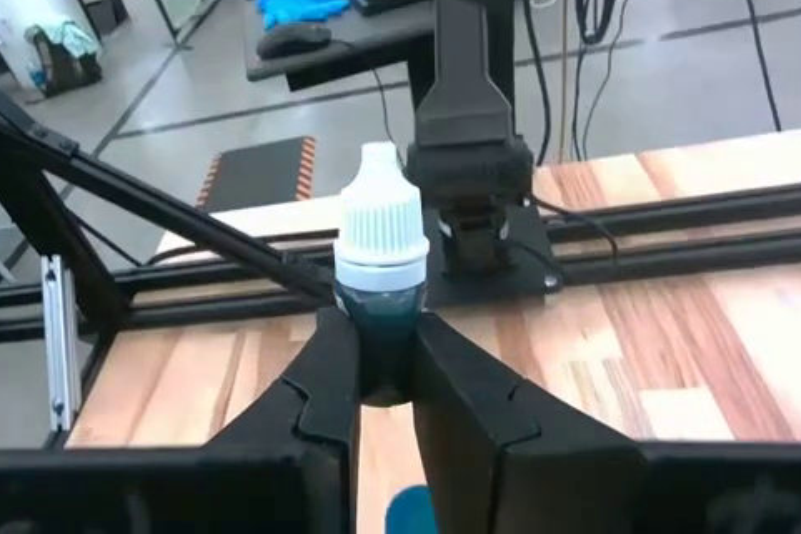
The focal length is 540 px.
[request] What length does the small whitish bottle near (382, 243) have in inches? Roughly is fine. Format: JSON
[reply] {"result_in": 2}
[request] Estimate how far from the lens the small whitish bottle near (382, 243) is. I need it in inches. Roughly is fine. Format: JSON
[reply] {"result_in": 4}
